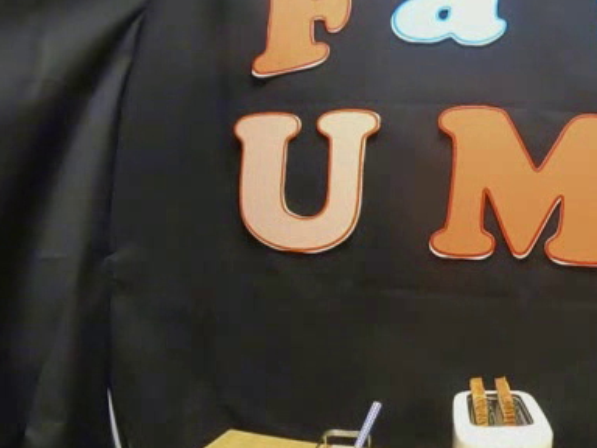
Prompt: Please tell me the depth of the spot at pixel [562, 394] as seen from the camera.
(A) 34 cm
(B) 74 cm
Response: B

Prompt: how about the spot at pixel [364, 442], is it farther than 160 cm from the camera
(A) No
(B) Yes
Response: A

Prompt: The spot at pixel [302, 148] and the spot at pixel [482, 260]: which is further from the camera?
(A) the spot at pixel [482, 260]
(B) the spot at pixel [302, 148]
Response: B

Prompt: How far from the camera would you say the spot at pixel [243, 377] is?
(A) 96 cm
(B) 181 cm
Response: A

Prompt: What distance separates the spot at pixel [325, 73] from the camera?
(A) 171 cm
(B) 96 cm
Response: B

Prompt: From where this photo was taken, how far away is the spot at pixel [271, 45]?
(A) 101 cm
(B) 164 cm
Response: A

